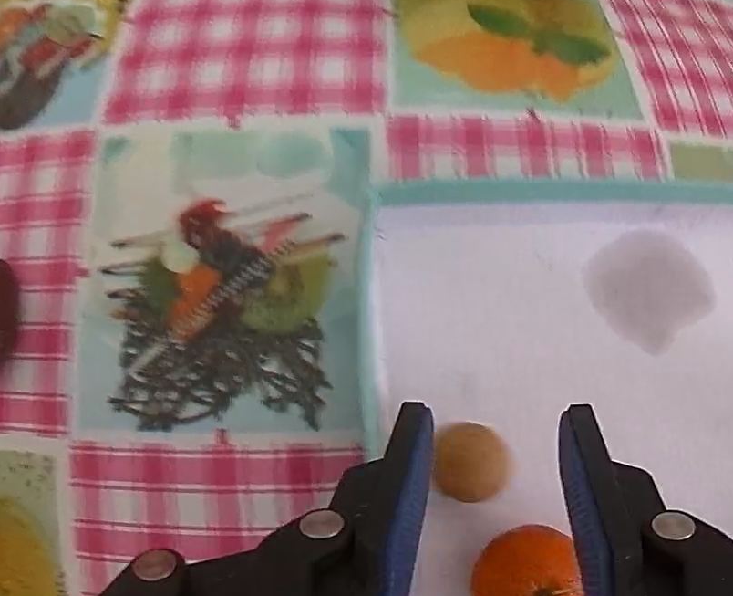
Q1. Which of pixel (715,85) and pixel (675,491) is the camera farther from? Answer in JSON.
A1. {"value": "pixel (715,85)"}

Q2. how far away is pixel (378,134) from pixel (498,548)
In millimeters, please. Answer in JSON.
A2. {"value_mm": 159}

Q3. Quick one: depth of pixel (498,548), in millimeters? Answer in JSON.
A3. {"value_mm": 157}

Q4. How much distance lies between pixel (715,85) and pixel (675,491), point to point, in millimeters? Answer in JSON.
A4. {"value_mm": 208}

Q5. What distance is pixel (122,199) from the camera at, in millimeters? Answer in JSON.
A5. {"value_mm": 210}

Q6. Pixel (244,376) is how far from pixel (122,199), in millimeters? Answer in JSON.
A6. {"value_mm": 88}

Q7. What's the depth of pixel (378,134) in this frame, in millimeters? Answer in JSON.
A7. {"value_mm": 219}

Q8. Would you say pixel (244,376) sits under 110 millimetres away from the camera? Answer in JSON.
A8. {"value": false}

